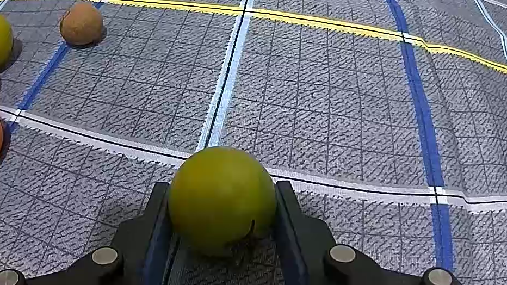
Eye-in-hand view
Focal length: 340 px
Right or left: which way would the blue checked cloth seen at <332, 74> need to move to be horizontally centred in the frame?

left

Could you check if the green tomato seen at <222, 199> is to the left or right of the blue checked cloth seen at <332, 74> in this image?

left

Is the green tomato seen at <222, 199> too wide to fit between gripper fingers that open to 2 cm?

Yes.

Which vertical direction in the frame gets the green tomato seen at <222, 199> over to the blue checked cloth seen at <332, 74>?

up

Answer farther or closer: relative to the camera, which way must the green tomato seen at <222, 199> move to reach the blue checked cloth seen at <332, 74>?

farther

